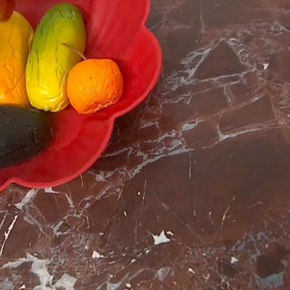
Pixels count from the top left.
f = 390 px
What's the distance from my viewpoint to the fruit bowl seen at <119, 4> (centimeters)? About 37.2 centimeters.
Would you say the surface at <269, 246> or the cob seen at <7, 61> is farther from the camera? The cob seen at <7, 61>.
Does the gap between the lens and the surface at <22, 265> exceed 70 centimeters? Nope.
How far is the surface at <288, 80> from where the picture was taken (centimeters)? About 34.0 centimeters.
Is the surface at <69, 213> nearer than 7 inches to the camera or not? Nope.
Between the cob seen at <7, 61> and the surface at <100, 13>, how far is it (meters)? About 0.104 meters.
